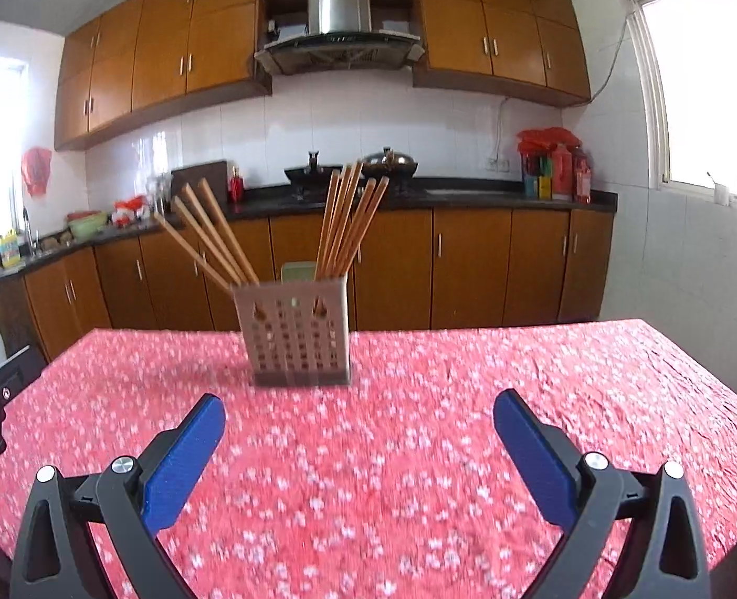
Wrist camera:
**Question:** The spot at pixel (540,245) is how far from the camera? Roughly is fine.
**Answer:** Its depth is about 158 cm.

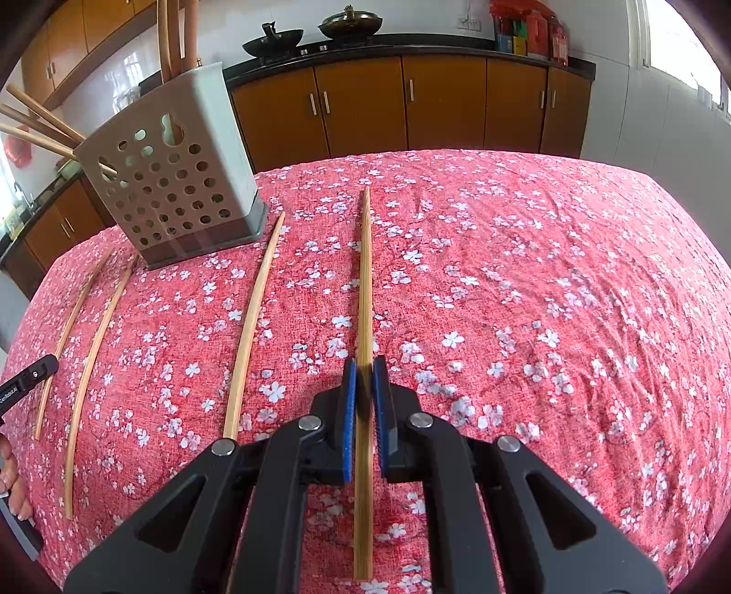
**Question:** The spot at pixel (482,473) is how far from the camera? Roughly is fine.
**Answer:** Its depth is about 6 cm.

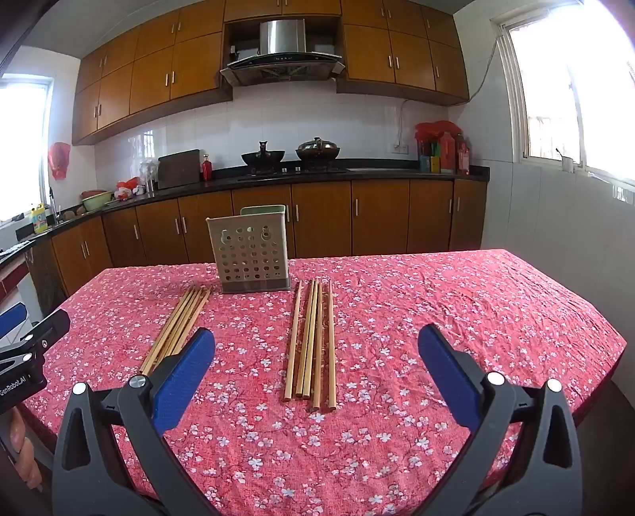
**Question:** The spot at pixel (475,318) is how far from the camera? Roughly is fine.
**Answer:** Its depth is about 33 cm.

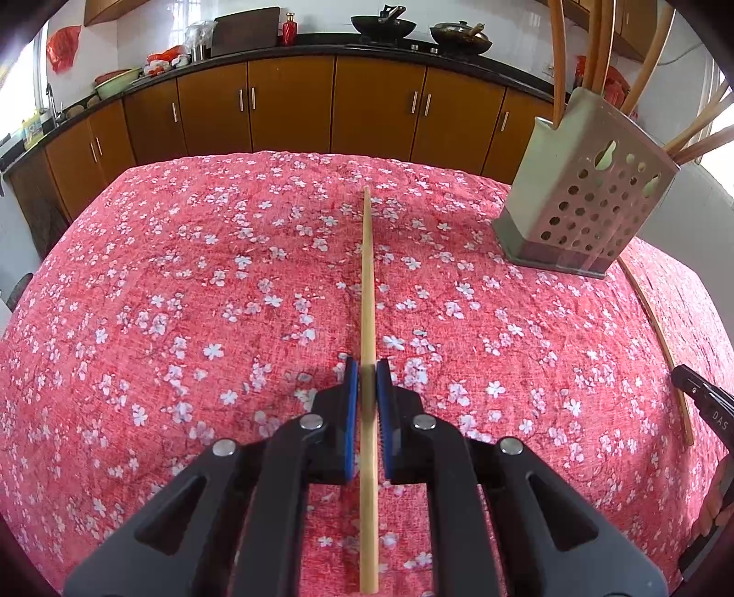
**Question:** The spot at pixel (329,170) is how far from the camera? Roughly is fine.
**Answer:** Its depth is about 26 cm.

